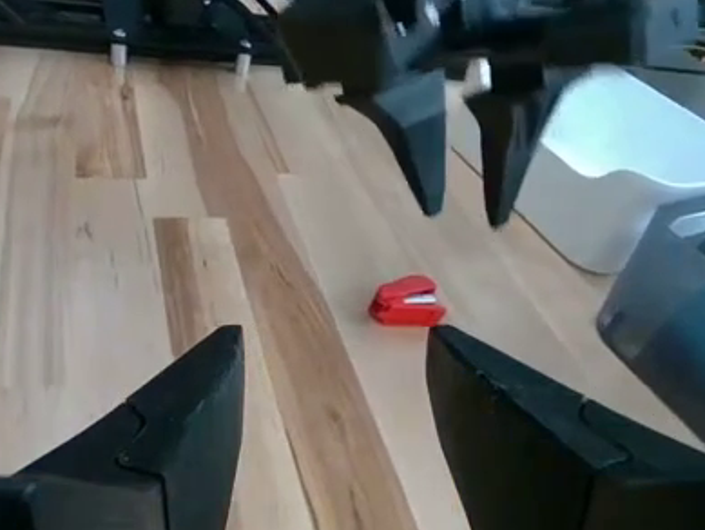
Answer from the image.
<question>Compared with the spot at (627, 229), is the spot at (118, 291) farther from the camera?</question>
<answer>no</answer>
<question>Compared with the spot at (350, 378), is the spot at (209, 483) farther from the camera?</question>
<answer>no</answer>
<question>Compared with the spot at (26, 97), is the spot at (194, 307) farther from the camera?</question>
<answer>no</answer>
<question>Where along the depth axis is the spot at (136, 187), counting from the camera in centimeters? Just the number.</question>
<answer>35.7</answer>
